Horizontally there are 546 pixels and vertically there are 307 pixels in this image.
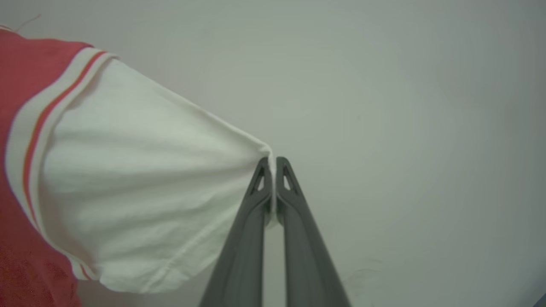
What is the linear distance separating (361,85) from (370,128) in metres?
0.067

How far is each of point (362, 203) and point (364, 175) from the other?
0.052 m

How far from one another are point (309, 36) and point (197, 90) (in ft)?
0.501

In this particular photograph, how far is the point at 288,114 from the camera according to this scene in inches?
10.99

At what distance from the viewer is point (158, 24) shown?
226 mm

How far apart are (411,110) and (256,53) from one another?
25.1 cm

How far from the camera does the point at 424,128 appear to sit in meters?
0.330

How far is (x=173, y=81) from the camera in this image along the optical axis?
245 millimetres

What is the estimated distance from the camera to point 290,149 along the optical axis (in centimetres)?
29.5

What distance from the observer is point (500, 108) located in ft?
1.075

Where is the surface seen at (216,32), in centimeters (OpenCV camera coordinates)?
(-6.5, -13.7, 23.8)

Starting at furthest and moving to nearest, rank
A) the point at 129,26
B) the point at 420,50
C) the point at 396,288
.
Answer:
the point at 396,288
the point at 420,50
the point at 129,26

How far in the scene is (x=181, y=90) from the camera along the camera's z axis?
25.0 cm

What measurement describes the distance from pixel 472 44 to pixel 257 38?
1.084 feet

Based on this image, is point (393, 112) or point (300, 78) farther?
point (393, 112)

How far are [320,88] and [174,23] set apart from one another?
0.189 m

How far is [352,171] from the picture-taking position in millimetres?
333

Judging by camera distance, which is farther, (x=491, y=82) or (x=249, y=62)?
(x=491, y=82)

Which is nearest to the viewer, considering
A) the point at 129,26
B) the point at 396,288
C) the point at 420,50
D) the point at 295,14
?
the point at 129,26

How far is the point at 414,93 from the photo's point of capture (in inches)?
12.30

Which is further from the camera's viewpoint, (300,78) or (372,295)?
(372,295)

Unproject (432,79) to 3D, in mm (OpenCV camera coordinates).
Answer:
(244, -110, 312)

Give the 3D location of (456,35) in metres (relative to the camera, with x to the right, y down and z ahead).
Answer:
(0.276, -0.173, 0.299)
